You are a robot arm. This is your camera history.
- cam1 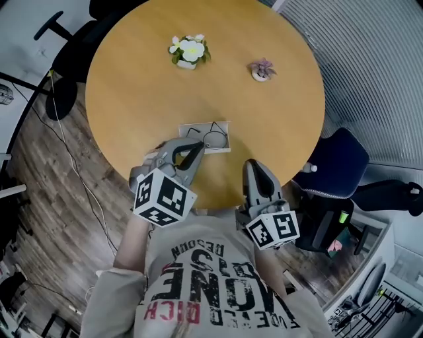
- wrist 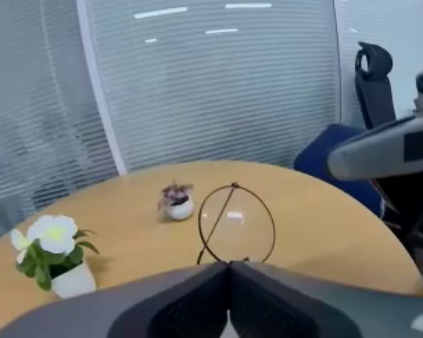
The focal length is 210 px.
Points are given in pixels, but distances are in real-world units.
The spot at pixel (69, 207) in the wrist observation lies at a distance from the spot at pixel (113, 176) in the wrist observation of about 25 cm.
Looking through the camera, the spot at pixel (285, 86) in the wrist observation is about 87 cm away.
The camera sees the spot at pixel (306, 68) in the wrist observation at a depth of 86 cm.
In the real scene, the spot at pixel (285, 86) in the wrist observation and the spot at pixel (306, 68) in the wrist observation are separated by 15 cm, point to point.
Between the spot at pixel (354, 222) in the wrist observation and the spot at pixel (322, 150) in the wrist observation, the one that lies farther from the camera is the spot at pixel (322, 150) in the wrist observation.
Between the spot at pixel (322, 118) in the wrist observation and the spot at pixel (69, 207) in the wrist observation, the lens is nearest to the spot at pixel (69, 207) in the wrist observation.
